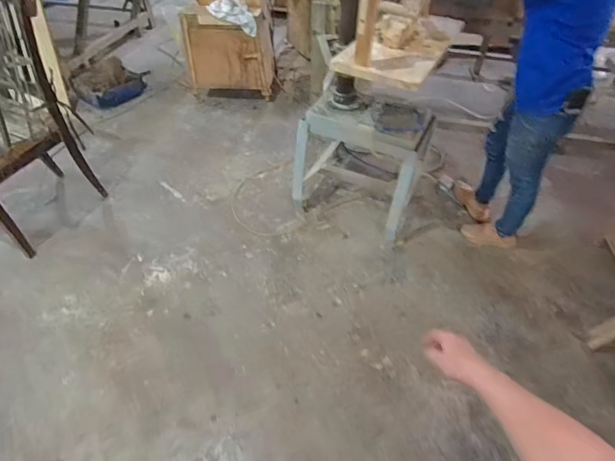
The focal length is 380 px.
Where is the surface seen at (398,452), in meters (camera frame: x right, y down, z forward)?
(0.294, 0.708, 1.254)

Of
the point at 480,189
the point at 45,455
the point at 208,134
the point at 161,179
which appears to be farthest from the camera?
the point at 208,134

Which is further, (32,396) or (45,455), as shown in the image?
(32,396)

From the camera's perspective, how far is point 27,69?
1578mm

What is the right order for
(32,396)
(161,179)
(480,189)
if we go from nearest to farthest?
(32,396) → (480,189) → (161,179)

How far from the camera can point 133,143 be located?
2.41 m

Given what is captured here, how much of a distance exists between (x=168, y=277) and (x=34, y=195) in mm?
1028

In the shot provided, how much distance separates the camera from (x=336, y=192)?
207.3 cm

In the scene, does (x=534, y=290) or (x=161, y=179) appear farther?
(x=161, y=179)

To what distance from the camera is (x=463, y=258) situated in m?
1.75

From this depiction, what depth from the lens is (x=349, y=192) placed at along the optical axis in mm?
2090

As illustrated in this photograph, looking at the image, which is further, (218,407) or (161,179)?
(161,179)

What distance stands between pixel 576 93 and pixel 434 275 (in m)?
0.89

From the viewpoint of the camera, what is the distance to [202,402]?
54.53 inches

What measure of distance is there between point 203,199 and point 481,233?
1.45 meters

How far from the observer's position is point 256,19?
2275mm

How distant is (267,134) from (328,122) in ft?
2.69

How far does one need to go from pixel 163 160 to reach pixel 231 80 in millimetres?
692

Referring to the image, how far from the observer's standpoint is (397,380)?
1410 millimetres

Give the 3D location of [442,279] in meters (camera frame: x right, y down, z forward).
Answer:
(0.601, 0.214, 1.683)

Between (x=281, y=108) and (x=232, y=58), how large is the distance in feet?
1.40

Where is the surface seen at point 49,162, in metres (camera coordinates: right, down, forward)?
(-1.387, -0.373, 2.129)

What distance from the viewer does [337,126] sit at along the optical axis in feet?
5.32
